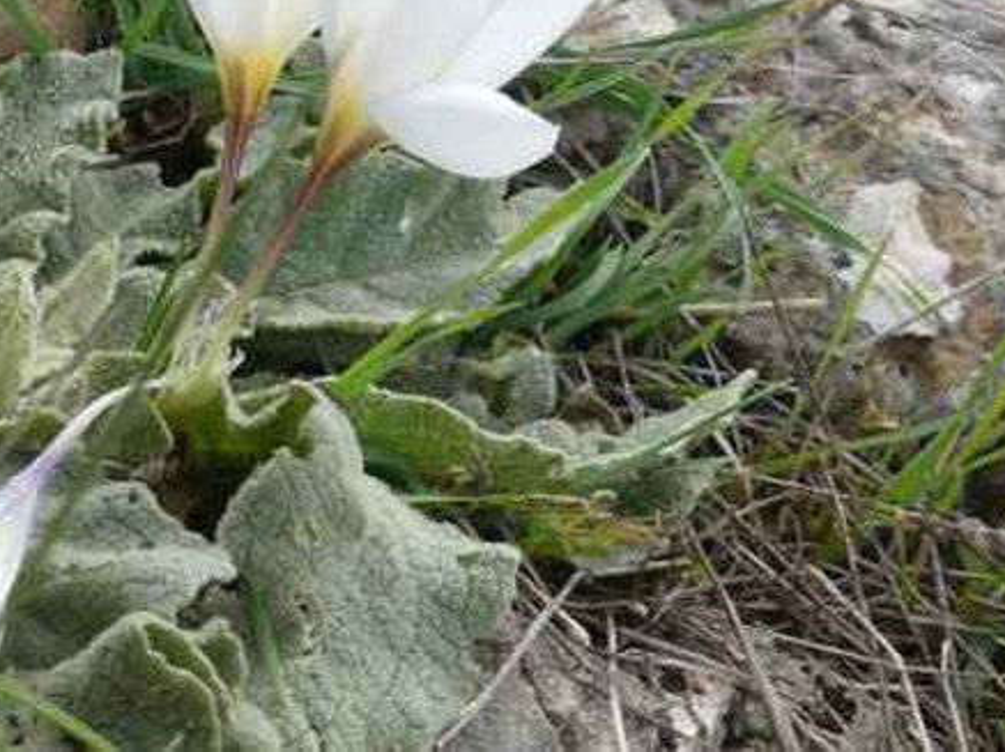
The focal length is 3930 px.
How big is the pale green flower stem @ (x=210, y=235) along its longest side, in millimetres? Leave out the unit. 36
the woolly leaf @ (x=357, y=596), width
Give it in millimetres. Leave out the unit. 47
please estimate depth for the woolly leaf @ (x=357, y=596)
Give it in millimetres. Leave out the unit. 577
Taking depth into account, what's the distance between the woolly leaf @ (x=357, y=596) and the pale green flower stem @ (x=210, y=235), in millimetres? Leave out the unit. 60
